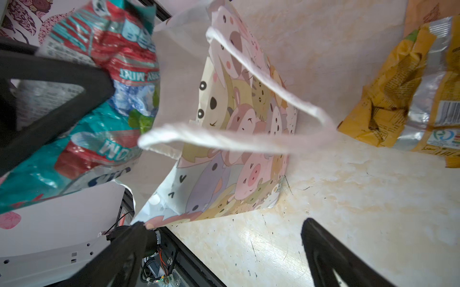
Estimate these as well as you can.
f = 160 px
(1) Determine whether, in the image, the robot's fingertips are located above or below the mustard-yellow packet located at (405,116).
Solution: below
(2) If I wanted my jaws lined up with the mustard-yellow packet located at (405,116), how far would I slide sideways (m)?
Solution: 0.229m right
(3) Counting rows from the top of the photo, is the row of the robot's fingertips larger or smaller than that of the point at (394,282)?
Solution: smaller
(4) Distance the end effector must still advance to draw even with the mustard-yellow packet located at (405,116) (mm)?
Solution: 126mm
